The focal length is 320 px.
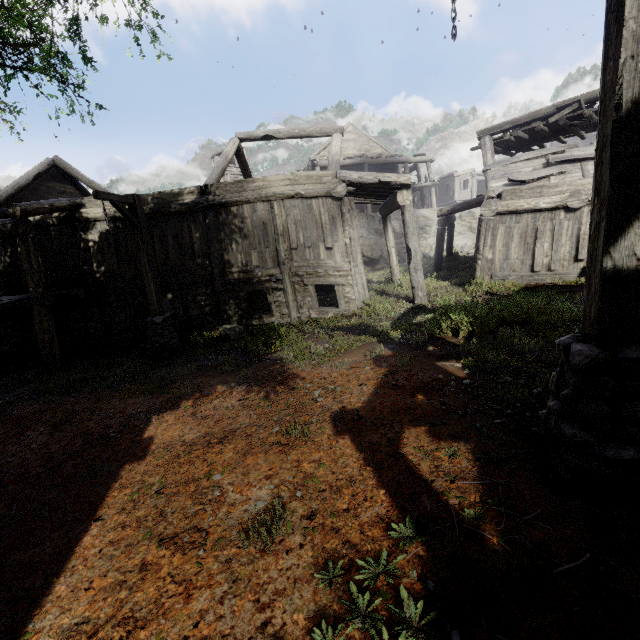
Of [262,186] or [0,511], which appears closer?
[0,511]

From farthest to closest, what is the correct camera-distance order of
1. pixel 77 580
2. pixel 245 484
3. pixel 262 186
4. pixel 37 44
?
pixel 262 186
pixel 245 484
pixel 77 580
pixel 37 44

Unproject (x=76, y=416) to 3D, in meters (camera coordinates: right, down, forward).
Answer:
(-4.72, 1.87, 6.20)

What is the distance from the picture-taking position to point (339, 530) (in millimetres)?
2838

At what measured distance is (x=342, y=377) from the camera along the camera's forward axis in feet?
20.2

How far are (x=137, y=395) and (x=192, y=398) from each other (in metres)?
1.66

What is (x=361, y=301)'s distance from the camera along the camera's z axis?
11.2m

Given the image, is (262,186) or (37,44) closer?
(37,44)

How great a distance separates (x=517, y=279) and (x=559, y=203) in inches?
105

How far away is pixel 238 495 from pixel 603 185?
14.6 feet

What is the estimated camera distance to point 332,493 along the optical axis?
3295 millimetres

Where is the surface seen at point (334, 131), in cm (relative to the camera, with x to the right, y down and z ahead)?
(65, -844, 1434)

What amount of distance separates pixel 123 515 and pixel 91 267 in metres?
11.0

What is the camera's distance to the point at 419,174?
108ft

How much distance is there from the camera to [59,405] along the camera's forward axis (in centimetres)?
712

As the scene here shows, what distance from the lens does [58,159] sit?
51.6ft

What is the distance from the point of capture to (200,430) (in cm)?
504

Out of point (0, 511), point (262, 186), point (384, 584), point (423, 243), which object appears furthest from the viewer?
point (423, 243)

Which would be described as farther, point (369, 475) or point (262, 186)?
point (262, 186)

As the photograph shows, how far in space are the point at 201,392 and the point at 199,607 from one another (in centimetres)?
452

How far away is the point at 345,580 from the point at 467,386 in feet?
11.5

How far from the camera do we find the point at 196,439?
479 centimetres

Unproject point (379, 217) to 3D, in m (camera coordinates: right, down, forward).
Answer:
(5.32, -9.16, 28.61)
